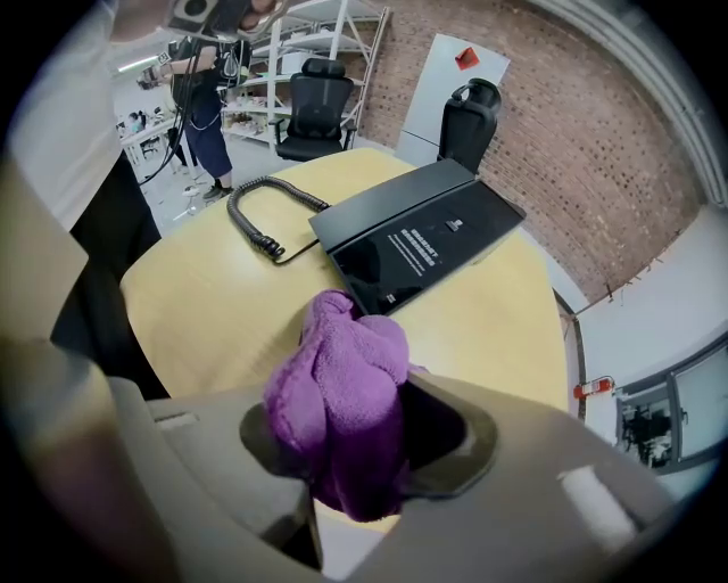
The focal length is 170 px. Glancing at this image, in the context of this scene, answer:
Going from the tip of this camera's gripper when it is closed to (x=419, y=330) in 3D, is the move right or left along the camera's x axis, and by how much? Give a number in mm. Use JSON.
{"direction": "right", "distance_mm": 52}

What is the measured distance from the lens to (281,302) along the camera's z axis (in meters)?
0.133

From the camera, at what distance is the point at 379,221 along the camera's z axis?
0.146 meters

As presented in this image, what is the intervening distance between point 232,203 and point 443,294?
269 mm

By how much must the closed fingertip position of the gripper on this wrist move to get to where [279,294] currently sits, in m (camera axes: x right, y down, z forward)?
(-0.069, -0.049, 0.029)

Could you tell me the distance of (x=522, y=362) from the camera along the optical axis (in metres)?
0.162

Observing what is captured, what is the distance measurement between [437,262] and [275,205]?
0.203m

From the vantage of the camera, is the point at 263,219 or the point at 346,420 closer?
the point at 346,420

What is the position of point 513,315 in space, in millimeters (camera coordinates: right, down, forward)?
(204, 38, 199)

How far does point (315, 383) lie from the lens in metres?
0.069

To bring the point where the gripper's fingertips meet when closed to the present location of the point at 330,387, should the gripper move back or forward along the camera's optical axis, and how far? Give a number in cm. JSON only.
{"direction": "back", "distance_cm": 3.9}

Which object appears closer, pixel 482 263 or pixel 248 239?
pixel 248 239

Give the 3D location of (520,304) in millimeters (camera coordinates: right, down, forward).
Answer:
(237, 24, 217)

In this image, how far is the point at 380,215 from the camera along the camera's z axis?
0.148 m

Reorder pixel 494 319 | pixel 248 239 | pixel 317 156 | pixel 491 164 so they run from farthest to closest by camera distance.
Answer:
pixel 491 164 → pixel 317 156 → pixel 494 319 → pixel 248 239

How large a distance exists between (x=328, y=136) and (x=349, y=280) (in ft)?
5.736

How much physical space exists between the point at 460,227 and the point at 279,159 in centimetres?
246.8

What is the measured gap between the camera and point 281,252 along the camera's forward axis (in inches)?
5.73

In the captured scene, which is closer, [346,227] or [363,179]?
[346,227]

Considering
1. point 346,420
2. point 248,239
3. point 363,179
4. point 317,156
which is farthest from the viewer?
point 317,156

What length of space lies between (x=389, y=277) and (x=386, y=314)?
29 mm

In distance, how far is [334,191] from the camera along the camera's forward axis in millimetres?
241

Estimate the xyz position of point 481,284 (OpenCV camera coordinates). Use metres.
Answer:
(0.154, -0.007, 0.211)

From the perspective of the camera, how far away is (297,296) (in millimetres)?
139

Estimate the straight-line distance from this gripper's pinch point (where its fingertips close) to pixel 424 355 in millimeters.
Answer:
64

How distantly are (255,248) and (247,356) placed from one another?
0.104 metres

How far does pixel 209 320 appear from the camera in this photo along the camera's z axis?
109 millimetres
